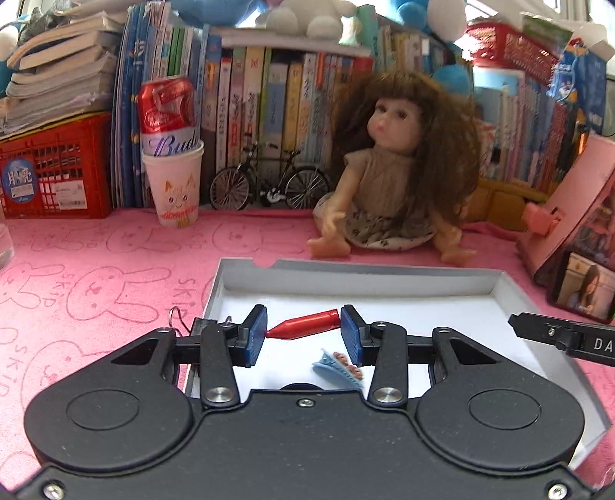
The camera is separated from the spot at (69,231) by 12 in.
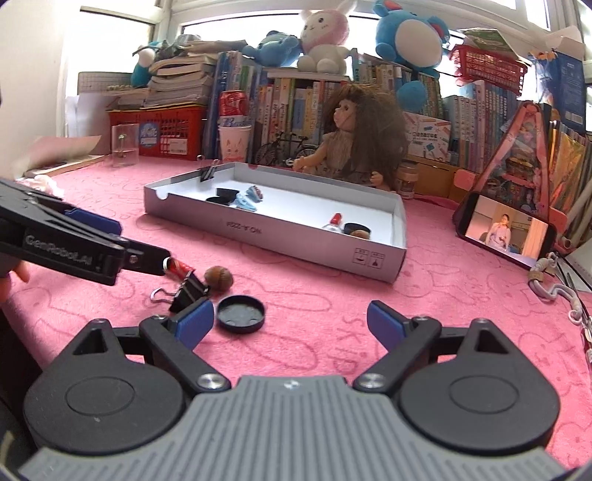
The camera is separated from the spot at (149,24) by 29 in.
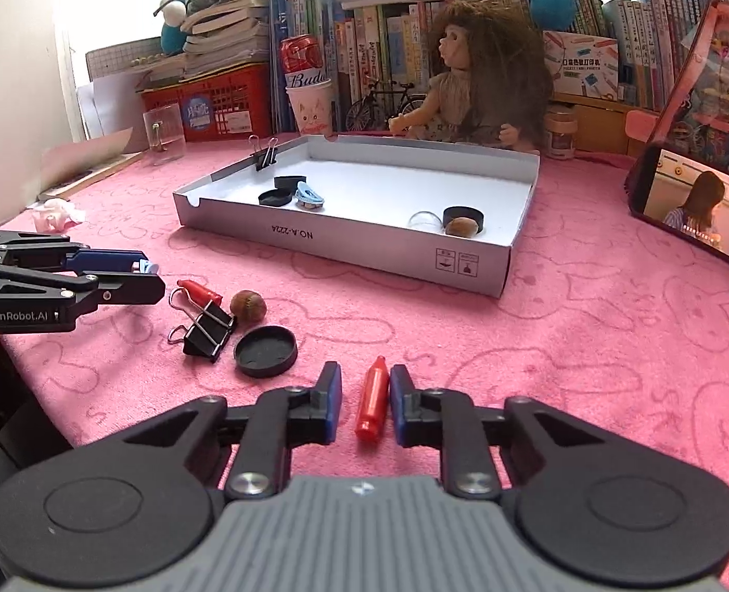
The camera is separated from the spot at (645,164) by 12 in.
